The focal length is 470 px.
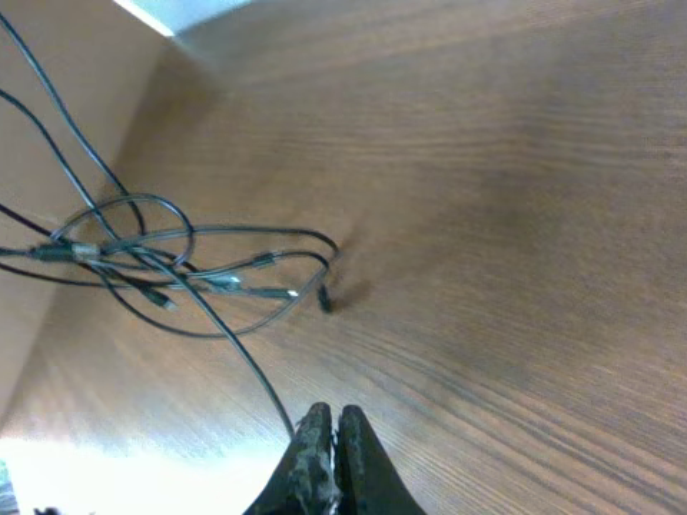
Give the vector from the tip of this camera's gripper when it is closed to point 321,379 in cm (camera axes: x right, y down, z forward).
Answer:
(-1.5, 5.5, 24.7)

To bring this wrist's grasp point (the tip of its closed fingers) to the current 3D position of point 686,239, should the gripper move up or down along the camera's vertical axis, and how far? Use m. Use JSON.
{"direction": "up", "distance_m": 0.043}

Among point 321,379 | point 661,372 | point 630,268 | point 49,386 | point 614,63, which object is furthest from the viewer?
point 49,386

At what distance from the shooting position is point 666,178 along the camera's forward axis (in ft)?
0.76

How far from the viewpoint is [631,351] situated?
217mm

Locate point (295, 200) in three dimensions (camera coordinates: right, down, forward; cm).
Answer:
(-4.5, -5.3, 43.8)

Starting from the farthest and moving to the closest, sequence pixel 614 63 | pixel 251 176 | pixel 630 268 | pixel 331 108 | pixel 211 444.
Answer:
pixel 251 176, pixel 331 108, pixel 211 444, pixel 614 63, pixel 630 268

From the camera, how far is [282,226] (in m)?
0.44

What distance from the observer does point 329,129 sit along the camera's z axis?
0.44 m

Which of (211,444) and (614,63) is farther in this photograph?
(211,444)

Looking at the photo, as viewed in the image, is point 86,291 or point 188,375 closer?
point 188,375

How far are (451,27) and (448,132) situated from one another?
0.329 feet

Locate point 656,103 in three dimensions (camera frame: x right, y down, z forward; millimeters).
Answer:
(167, -82, 247)

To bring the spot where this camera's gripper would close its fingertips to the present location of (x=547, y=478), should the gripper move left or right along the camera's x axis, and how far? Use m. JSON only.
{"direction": "right", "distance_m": 0.099}

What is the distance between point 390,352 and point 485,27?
9.86 inches

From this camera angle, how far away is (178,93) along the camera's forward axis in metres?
0.76

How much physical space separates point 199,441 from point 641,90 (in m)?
0.42

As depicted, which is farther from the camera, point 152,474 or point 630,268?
point 152,474

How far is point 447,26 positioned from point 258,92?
266 millimetres

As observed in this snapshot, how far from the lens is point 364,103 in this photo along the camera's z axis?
1.368 feet

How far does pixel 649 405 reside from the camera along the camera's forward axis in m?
0.21

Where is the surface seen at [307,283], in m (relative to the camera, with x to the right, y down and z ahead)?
(-0.030, 0.022, 0.388)

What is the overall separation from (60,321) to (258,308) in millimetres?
542

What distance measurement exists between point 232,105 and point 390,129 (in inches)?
11.87

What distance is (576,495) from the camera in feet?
0.70

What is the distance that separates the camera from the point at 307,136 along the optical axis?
0.46m

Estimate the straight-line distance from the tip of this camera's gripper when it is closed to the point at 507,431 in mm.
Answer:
180
